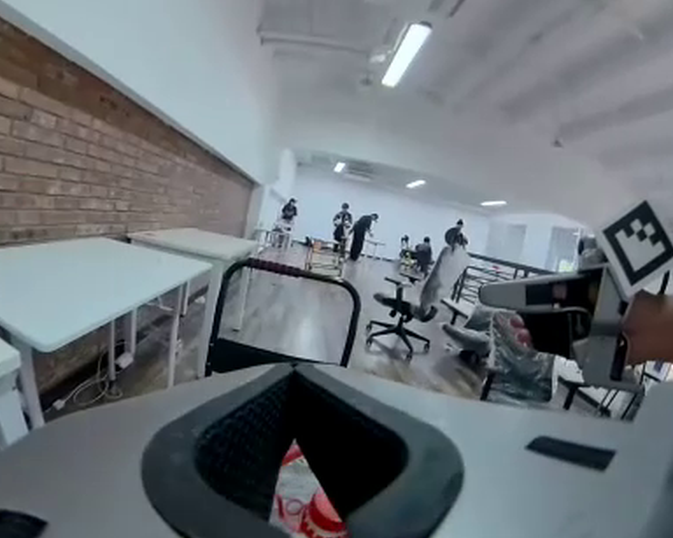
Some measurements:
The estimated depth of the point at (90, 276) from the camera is 533 mm.
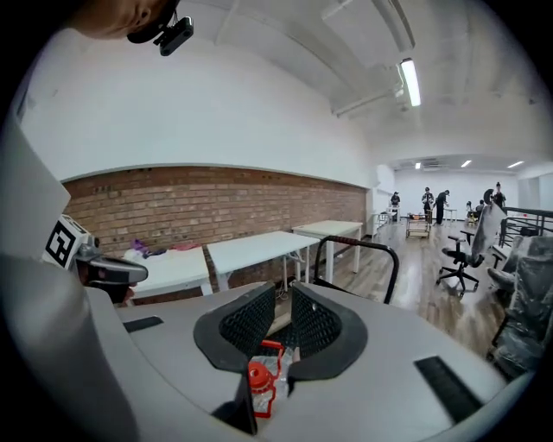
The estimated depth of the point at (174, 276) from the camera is 479 mm.
